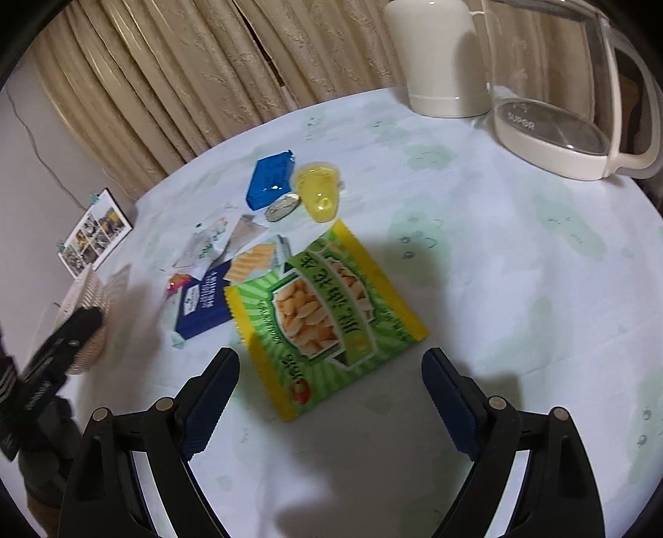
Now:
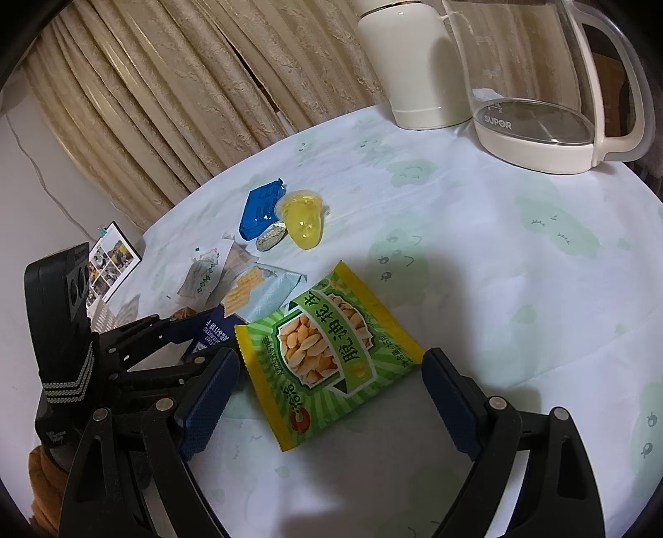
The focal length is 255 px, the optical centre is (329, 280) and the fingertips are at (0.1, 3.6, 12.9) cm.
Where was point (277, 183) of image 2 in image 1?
[286, 154]
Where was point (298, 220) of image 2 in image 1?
[315, 192]
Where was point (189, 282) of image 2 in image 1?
[188, 251]
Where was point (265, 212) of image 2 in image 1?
[275, 182]
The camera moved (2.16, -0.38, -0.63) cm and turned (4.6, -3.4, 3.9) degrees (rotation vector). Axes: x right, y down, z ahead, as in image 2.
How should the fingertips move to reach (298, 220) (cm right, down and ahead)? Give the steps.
Match in image 1: (315, 192)
Lens distortion: small
With the camera's turn undone = (315, 192) rotated by (-4.6, 3.4, -3.9) degrees = (325, 215)
Disparity in x = 325 - 298 = 27 px
Pixels from centre = 325 - 329 = -4 px
Depth = (focal length * move right - pixels from centre * move ahead) / disparity = (255 * 2.16 - (-4) * (-0.63)) / 27 = (550.8 - 2.52) / 27 = 548.28 / 27 = 20.3 cm
Right of the camera = (x - centre x) * depth / focal length = (298 - 329) * 20.3 / 255 = -2.5 cm
Down from the camera = (y - centre y) * depth / focal length = (220 - 280) * 20.3 / 255 = -4.8 cm
Offset = (right, down, depth) - fingertips = (-2.5, -4.8, 20.3) - (0.1, 3.6, 12.9) = (-2.6, -8.4, 7.4) cm
Is that point where the fingertips would close? no
